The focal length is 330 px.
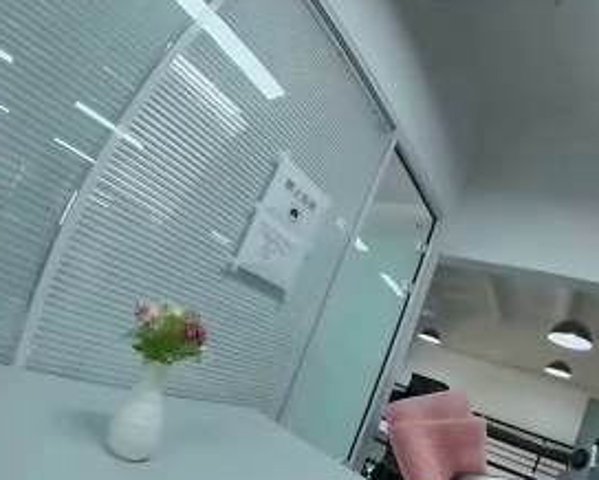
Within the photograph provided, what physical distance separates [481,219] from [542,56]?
144.6 centimetres

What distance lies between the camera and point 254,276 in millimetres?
1340

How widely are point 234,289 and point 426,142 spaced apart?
1.81 meters

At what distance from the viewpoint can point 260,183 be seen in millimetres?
1347

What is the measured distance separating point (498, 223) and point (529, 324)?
2817 mm

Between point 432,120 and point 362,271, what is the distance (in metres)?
1.35

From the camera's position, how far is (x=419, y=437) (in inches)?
6.36

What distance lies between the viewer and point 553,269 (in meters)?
2.00

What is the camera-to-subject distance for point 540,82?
2.35 meters

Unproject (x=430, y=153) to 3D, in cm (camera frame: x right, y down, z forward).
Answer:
(95.0, -68.3, 239.8)

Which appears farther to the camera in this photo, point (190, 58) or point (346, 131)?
point (346, 131)

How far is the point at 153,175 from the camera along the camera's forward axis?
104.2cm

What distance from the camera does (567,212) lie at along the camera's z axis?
2.18 metres

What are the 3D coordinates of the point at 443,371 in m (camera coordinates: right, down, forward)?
(2.261, 2.016, 4.590)

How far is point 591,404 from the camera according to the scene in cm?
331.0

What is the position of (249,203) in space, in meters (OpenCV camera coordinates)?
(-0.189, -0.141, 1.314)

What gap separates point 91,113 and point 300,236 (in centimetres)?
92.2

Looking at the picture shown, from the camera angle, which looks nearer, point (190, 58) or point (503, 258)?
point (190, 58)

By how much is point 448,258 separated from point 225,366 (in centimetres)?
211.8

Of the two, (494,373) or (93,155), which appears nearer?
(93,155)

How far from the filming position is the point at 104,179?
0.93 m

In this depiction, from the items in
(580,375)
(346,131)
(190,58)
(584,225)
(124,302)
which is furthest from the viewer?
(580,375)

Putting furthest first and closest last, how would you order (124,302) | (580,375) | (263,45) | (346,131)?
(580,375) > (346,131) > (263,45) > (124,302)
